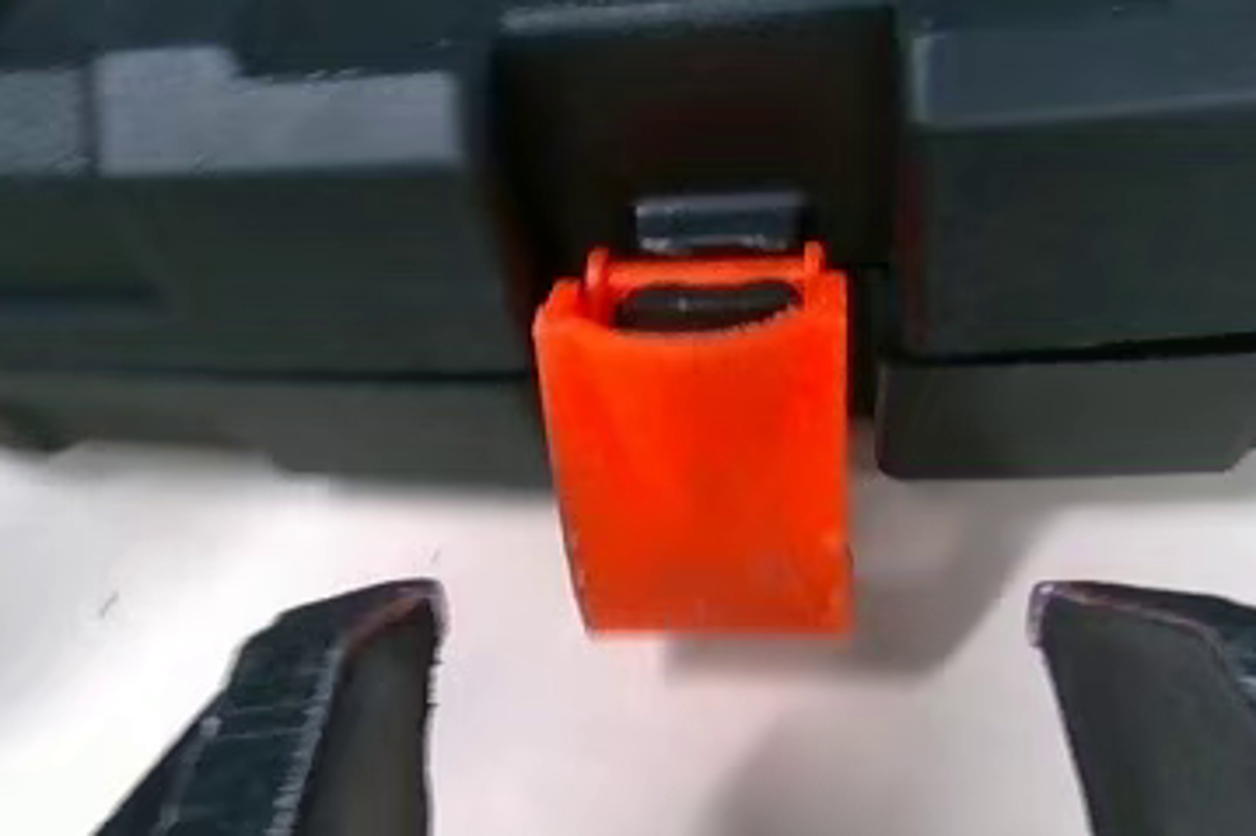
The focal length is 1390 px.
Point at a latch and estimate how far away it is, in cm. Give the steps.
Location: (697, 442)
Edge pixels: (689, 256), (699, 637)
Apparent span = √((699 - 689)² + (637 - 256)²) = 381 px
Physical span ≈ 3.6 cm
Distance = focal length × physical span / apparent span = 1390 × 3.6 / 381 = 13.1 cm
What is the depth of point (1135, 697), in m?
0.098
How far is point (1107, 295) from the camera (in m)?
0.127
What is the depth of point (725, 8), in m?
0.115
